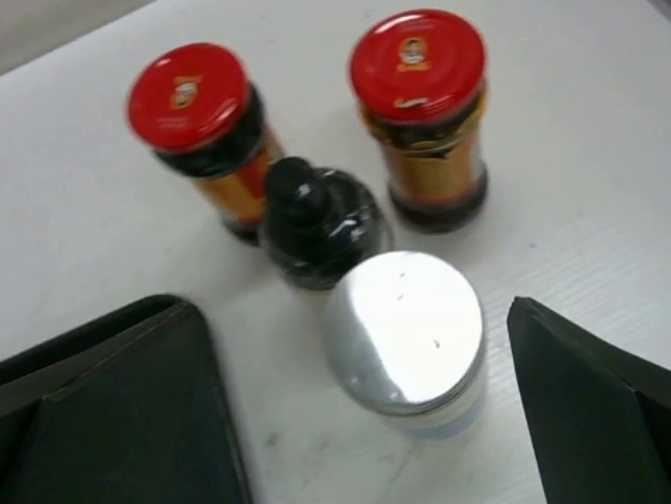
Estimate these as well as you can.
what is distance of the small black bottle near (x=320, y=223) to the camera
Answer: About 24.2 centimeters
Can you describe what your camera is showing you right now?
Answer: I'm looking down at a small group of jars and bottles standing on a pale surface. Some of the containers stand close together, and dark gripper fingers reach in from the lower left and lower right.
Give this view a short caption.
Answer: A robot gripper hovers near a cluster of jars and a bottle on a pale surface.
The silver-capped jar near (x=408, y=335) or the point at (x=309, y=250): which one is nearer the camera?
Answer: The silver-capped jar near (x=408, y=335)
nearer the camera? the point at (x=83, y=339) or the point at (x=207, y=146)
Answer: The point at (x=207, y=146)
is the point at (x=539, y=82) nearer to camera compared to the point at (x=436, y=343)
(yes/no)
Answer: No
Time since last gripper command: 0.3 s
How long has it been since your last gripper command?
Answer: It has been 0.3 seconds since my last gripper command.
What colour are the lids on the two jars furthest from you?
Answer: They are red.
